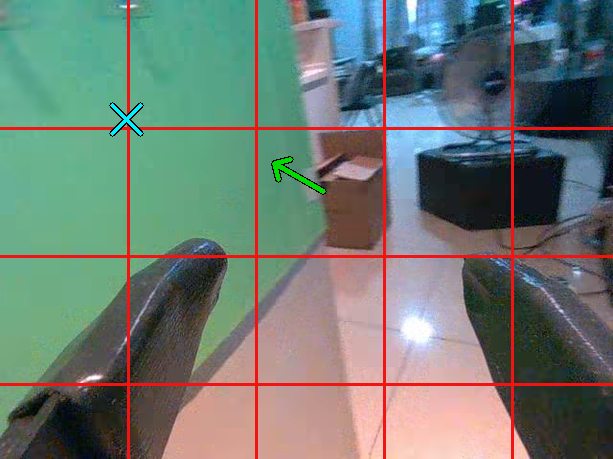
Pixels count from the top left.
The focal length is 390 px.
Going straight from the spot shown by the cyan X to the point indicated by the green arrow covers 18.2 cm.
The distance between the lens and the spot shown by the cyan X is 26.6 cm.
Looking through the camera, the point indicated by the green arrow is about 42.5 cm away.
